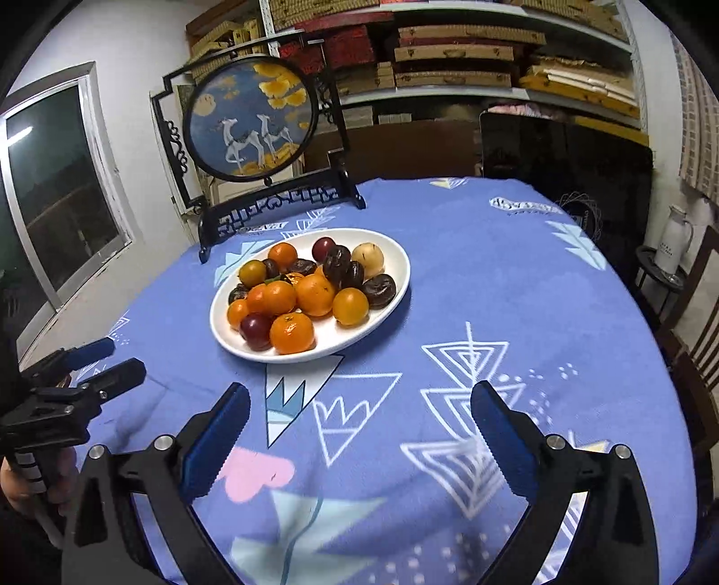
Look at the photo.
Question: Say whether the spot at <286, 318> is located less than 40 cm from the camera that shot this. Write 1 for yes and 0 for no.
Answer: 1

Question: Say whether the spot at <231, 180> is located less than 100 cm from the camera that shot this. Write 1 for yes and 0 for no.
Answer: 1

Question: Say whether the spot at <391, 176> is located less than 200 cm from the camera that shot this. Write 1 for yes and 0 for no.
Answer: 1

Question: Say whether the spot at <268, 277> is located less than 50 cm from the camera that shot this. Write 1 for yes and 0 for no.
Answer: 1

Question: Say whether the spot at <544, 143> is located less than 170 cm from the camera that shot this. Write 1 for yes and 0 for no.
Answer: 1

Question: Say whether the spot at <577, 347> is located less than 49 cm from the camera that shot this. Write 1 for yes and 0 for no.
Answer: 1

